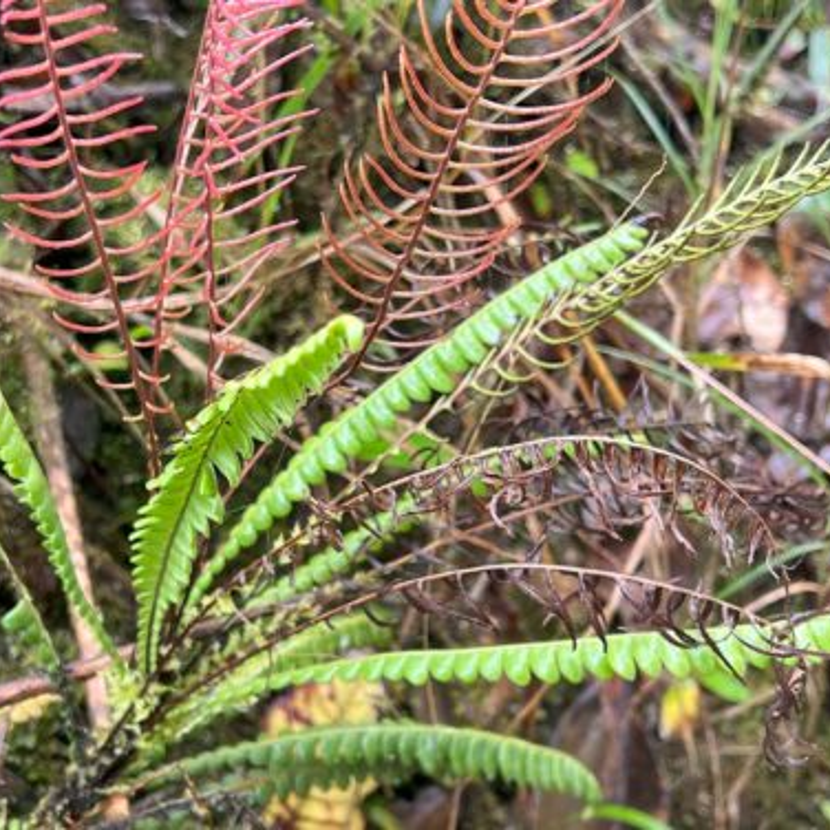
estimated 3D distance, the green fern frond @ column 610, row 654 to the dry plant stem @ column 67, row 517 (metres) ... 0.231
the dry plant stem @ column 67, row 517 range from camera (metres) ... 0.708
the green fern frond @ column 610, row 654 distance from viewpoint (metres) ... 0.579
